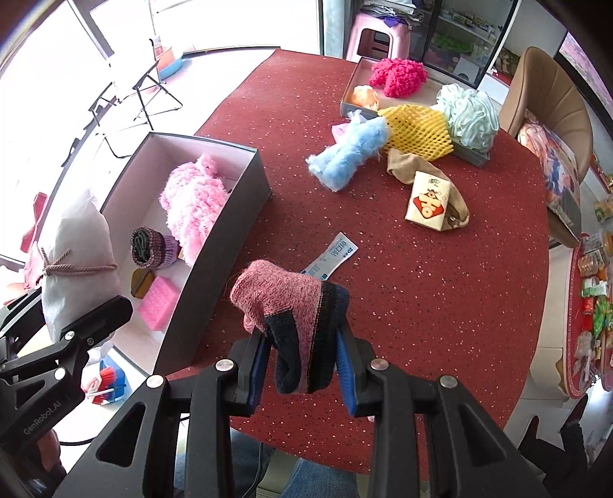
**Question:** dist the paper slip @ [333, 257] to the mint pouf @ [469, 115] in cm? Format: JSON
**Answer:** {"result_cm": 31.1}

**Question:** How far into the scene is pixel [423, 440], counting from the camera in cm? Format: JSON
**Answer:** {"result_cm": 23.0}

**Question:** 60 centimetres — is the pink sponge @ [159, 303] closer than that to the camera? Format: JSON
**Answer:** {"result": true}

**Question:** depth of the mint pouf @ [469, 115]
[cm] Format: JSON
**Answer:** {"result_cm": 23.6}

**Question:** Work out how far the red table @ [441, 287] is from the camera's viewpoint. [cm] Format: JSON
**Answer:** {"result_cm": 28.0}

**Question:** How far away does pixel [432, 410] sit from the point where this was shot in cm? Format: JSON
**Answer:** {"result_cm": 6.0}

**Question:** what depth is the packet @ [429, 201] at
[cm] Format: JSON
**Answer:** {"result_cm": 27.1}

